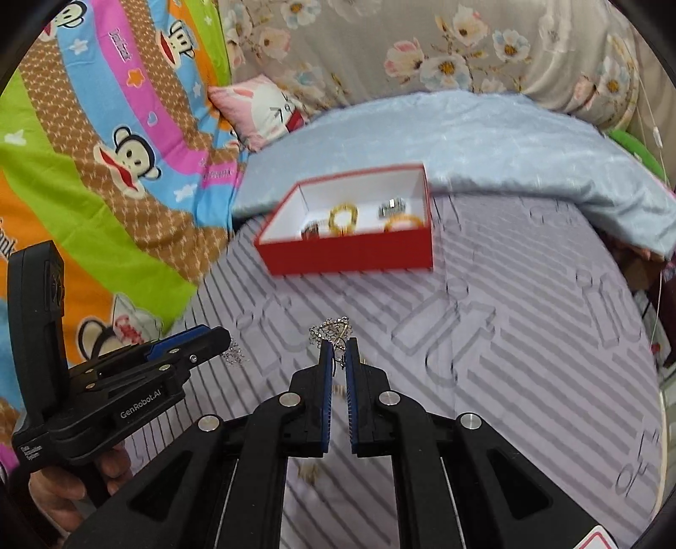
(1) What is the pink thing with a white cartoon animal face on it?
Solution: It is a small pillow or cushion.
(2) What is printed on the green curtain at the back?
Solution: The curtain at the back isn't green; it is beige or grey with a flower print.
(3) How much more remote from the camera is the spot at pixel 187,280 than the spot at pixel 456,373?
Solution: 273 millimetres
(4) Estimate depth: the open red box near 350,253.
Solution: 313 millimetres
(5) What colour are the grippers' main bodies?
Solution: They are black.
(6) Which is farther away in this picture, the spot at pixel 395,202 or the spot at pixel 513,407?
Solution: The spot at pixel 395,202
